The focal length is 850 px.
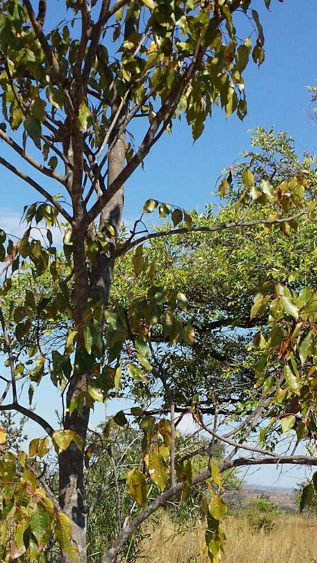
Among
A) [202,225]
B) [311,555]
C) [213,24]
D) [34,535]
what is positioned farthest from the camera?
[311,555]

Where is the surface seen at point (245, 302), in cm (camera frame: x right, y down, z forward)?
(61, 16, 601)

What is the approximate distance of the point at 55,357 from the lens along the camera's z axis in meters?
2.66

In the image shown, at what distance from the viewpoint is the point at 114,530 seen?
4.65 m

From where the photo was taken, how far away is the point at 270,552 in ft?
31.3

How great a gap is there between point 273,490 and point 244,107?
27.4 meters

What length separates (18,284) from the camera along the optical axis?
6.17 m

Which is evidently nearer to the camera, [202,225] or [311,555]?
[202,225]

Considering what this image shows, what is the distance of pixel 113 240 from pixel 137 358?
0.52 meters

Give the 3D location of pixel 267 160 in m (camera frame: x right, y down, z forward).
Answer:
(0.90, -0.99, 7.32)

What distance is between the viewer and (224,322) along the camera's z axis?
6.31 meters

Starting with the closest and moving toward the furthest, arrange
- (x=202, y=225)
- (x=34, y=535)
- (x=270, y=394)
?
1. (x=34, y=535)
2. (x=270, y=394)
3. (x=202, y=225)

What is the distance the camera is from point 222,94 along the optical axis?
2.90 m

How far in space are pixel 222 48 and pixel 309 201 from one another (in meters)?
0.84

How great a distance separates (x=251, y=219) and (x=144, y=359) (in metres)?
2.81

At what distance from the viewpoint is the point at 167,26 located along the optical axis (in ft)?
9.92

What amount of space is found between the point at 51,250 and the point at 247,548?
714 centimetres

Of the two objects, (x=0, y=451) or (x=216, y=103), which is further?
(x=216, y=103)

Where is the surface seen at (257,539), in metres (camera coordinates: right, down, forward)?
(1.29, 3.35, 10.83)

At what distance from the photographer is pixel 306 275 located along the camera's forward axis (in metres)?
5.58

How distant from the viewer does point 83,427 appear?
3.11m

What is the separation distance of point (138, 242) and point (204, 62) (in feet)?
2.30

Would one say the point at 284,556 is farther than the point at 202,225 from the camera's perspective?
Yes
